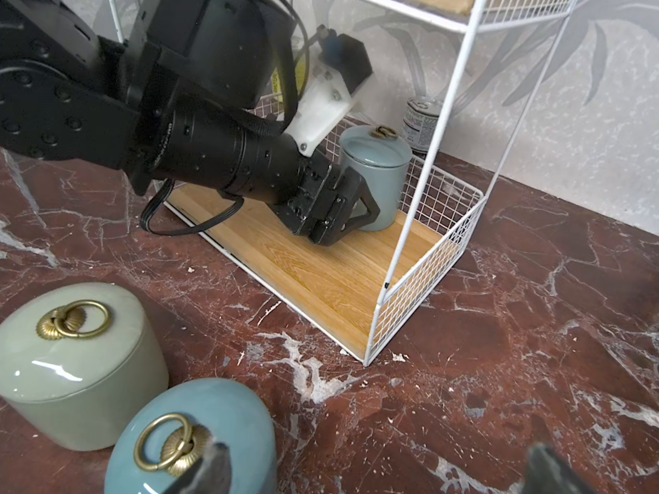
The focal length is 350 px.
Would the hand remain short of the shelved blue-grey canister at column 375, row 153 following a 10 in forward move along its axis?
yes
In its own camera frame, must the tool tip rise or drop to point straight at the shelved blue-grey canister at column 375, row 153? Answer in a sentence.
To point straight at the shelved blue-grey canister at column 375, row 153, the robot's hand shifts in its camera picture up.
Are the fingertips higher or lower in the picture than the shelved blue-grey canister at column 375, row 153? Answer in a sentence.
The fingertips are lower in the picture.
